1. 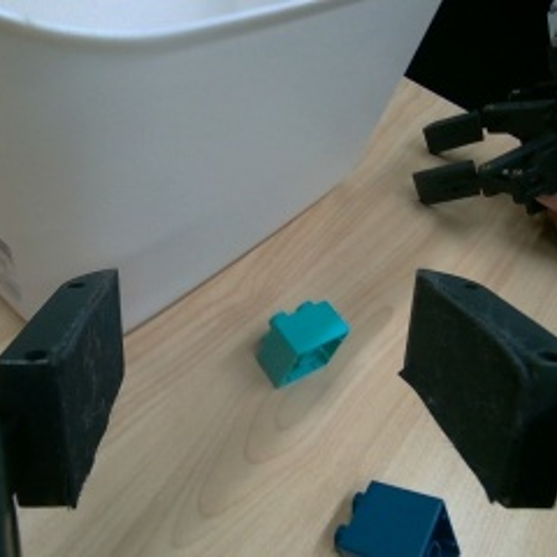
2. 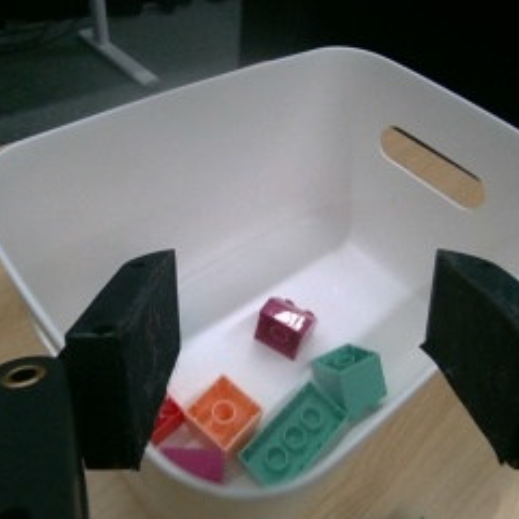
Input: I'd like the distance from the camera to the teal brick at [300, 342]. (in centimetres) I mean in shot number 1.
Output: Approximately 21.7 cm.
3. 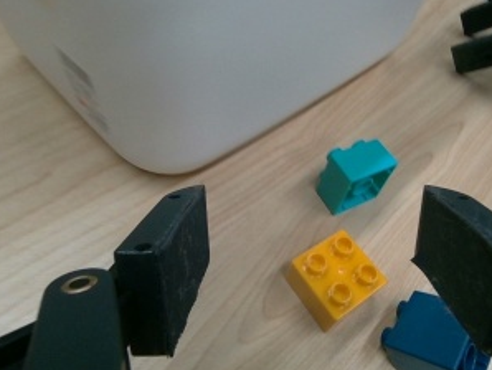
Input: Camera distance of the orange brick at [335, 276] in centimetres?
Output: Approximately 15.6 cm.
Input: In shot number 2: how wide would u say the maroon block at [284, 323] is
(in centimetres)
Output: Approximately 3.3 cm.
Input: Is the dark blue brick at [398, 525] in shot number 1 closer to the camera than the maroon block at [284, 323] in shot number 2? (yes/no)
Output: Yes.
